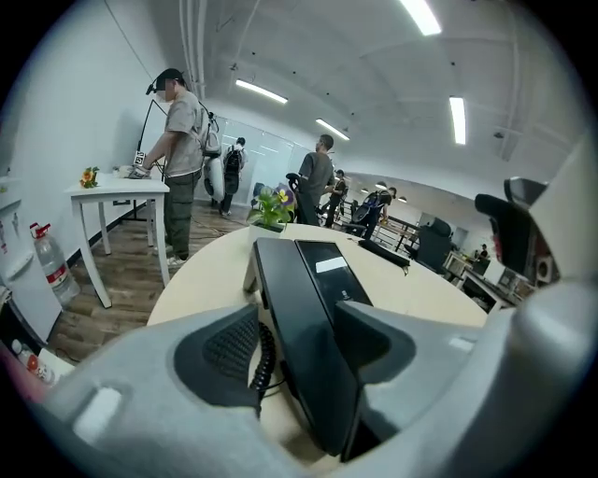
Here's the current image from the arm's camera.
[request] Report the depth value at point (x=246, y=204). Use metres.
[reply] 4.319 metres
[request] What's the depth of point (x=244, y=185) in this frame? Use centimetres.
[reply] 403.9 centimetres
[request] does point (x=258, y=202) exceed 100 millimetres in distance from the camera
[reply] yes
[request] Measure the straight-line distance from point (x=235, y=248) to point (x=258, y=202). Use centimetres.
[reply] 12.2 centimetres
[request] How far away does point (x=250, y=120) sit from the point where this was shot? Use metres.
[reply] 3.287 metres
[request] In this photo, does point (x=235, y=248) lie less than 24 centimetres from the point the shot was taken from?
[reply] no
